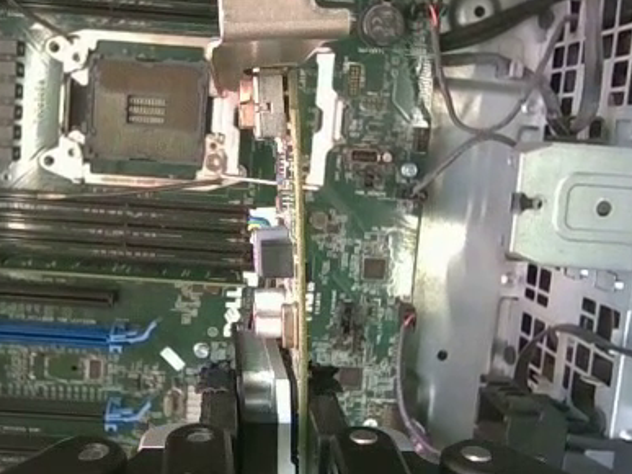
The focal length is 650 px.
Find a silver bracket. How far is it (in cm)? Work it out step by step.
Location: (595, 208)
Opposite edges: (612, 269), (621, 148)
Span in the image = √((621 − 612)² + (269 − 148)²) = 121 px
Physical span ≈ 4.8 cm
Depth = focal length × physical span ÷ span in the image = 650 × 4.8 ÷ 121 = 25.8 cm
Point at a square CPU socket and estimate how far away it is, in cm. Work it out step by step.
Location: (147, 110)
Opposite edges: (91, 107), (205, 114)
Span in the image = √((205 − 91)² + (114 − 107)²) = 114 px
Physical span ≈ 5.7 cm
Depth = focal length × physical span ÷ span in the image = 650 × 5.7 ÷ 114 = 32.5 cm
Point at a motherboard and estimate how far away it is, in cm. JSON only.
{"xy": [79, 211], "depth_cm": 32.3}
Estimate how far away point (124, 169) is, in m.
0.32
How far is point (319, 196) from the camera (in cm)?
32.8
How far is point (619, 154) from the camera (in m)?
0.25
